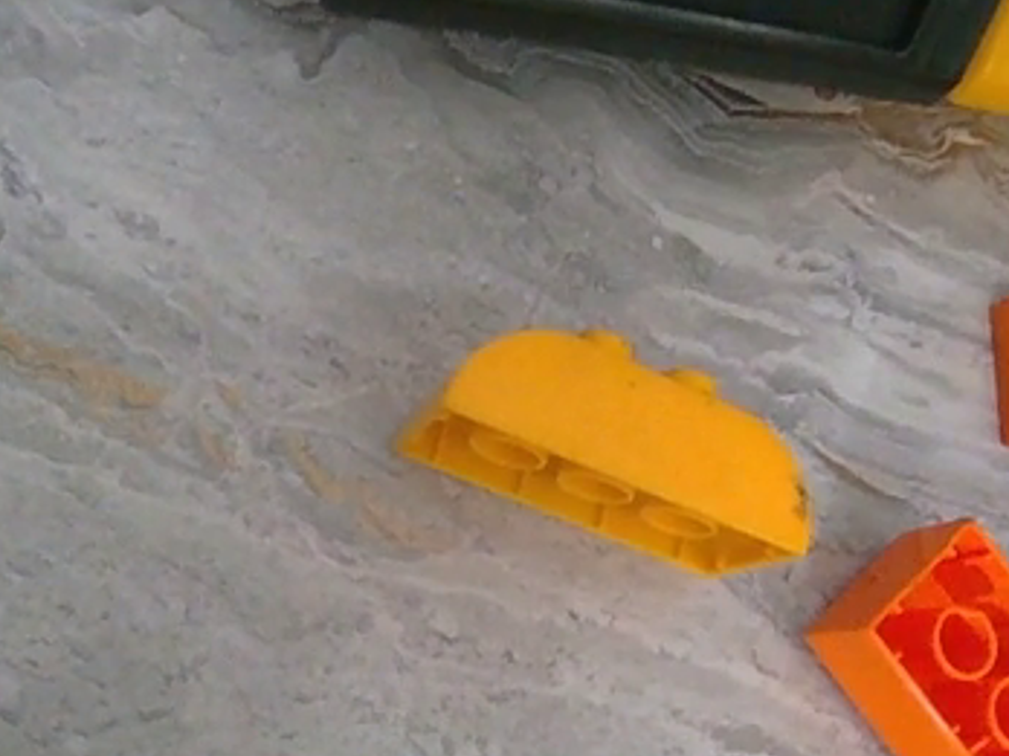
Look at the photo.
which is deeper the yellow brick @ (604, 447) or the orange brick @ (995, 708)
The orange brick
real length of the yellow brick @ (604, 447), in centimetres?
Roughly 6.2 cm
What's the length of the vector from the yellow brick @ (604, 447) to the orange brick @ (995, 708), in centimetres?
Roughly 9.4 cm
